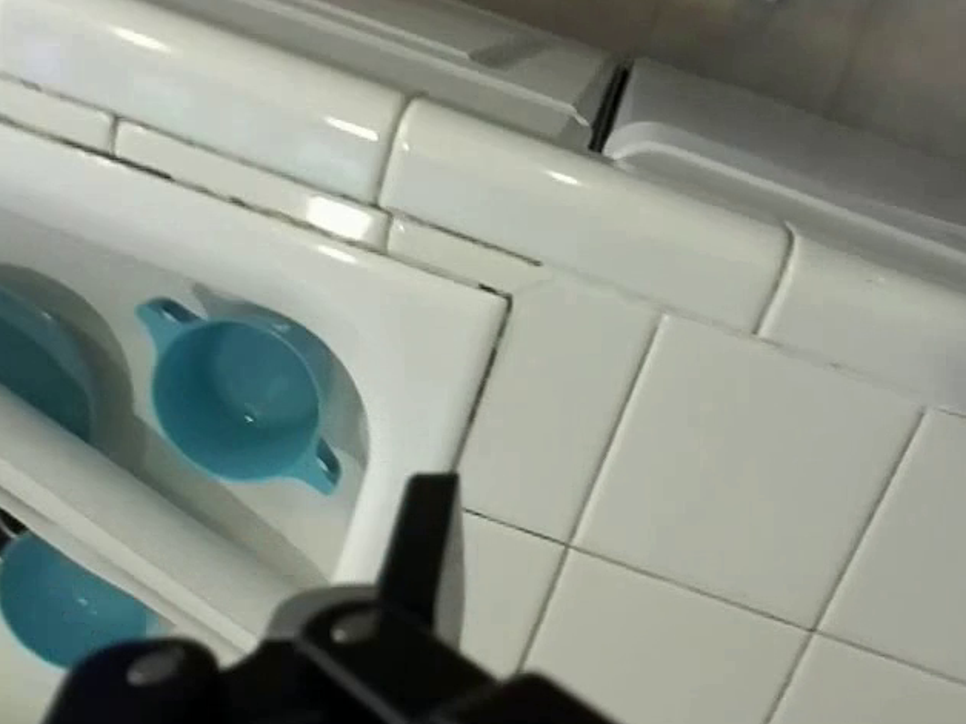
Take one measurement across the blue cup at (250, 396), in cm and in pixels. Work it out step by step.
Real span: about 9.5 cm
Edges: (153, 389), (323, 402)
Span in the image = sqrt((323 - 153)^2 + (402 - 389)^2) = 170 px
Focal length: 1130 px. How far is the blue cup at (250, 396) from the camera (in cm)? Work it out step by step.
Depth = focal length * real span / span in the image = 1130 * 9.5 / 170 = 63.1 cm
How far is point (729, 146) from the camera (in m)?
0.61
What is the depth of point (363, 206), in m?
0.44
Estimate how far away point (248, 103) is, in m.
0.43
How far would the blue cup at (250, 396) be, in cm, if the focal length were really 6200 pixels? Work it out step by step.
Depth = focal length * real span / span in the image = 6200 * 9.5 / 170 = 346.5 cm
